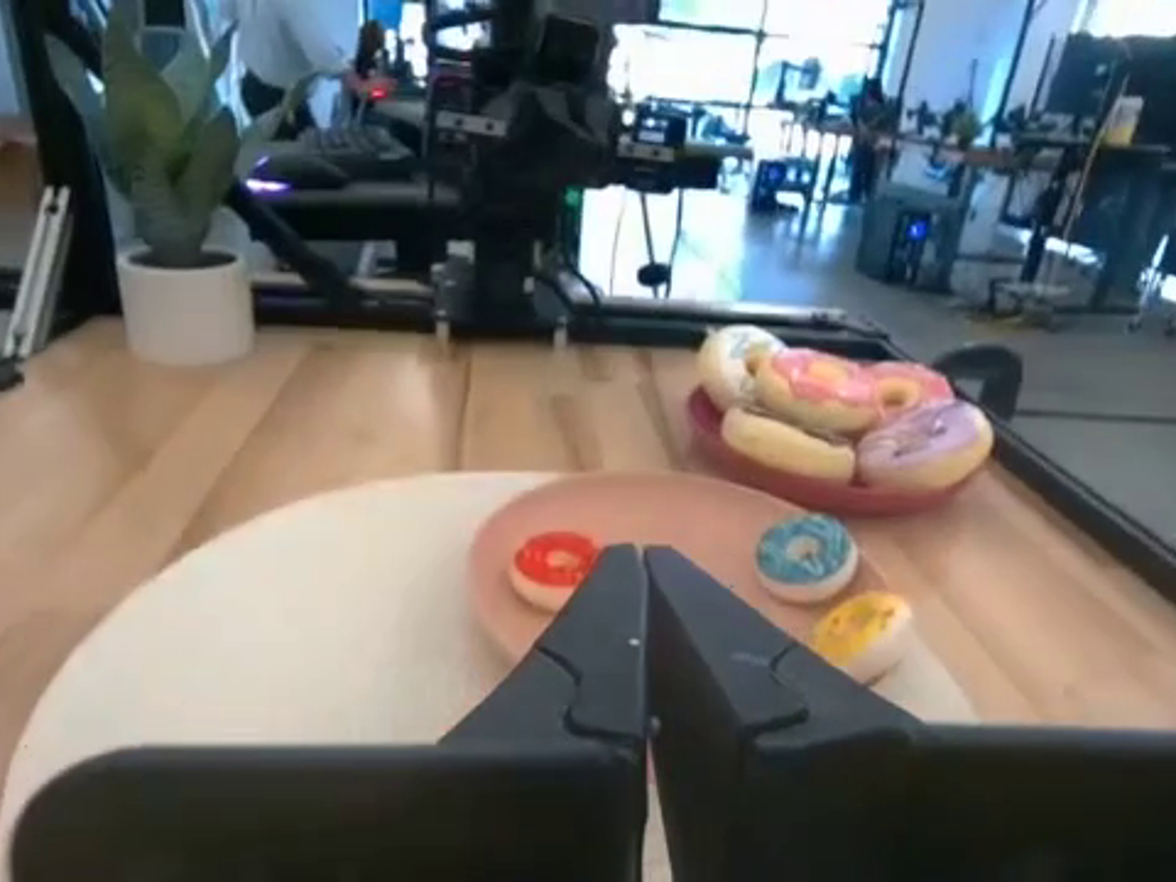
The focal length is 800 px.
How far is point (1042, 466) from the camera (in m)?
0.535
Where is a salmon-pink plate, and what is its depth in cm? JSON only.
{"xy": [689, 513], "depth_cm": 43.5}
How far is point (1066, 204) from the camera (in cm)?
402.6
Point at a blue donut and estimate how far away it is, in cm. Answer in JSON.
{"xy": [804, 547], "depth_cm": 38.5}
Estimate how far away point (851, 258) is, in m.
4.790
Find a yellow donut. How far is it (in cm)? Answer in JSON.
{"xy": [777, 444], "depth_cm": 47.1}
